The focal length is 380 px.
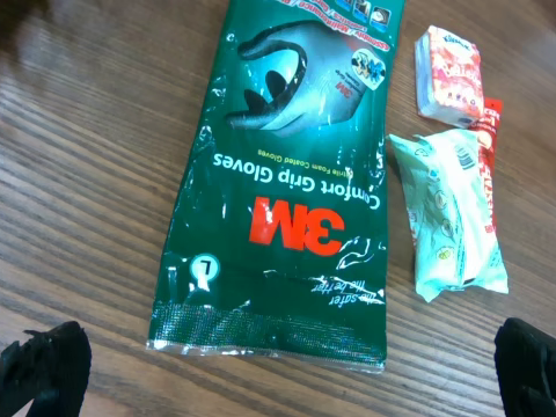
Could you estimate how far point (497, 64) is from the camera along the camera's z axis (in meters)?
0.36

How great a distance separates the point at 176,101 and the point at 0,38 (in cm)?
9.7

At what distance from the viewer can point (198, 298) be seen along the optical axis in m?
0.20

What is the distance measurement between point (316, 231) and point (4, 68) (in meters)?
0.20

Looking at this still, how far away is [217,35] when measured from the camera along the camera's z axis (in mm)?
263

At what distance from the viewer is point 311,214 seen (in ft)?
0.76

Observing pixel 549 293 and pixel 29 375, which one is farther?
pixel 549 293

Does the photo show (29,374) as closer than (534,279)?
Yes

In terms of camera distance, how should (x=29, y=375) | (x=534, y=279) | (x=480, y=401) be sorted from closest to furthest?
(x=29, y=375) → (x=480, y=401) → (x=534, y=279)

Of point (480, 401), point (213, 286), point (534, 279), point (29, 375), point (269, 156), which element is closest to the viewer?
point (29, 375)

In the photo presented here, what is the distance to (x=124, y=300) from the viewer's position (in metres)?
0.20

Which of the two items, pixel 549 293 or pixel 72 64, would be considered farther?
pixel 549 293

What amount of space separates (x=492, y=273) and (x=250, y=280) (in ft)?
0.55

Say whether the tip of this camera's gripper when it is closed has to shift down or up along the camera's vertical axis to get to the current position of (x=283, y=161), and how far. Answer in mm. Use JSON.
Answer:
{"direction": "up", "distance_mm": 63}

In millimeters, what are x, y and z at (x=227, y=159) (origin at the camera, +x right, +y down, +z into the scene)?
(-30, -30, 228)

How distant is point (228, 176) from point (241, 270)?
56 millimetres

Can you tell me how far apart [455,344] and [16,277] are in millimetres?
276

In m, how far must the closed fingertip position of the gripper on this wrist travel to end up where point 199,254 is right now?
0.12

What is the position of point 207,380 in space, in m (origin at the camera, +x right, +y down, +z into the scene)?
(-0.038, 0.094, 0.207)

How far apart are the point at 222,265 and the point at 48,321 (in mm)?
89

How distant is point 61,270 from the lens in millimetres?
199

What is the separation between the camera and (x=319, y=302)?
22.2 centimetres

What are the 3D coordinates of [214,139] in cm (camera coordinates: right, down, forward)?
(-3.8, -4.1, 22.9)

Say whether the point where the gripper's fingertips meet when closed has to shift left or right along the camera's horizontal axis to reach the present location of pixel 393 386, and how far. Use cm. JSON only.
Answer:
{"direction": "right", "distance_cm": 7.1}

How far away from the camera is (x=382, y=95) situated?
0.28 m

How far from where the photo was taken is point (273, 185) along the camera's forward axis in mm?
232

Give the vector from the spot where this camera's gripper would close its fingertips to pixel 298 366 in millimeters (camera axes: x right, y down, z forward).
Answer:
(7, 61, 130)
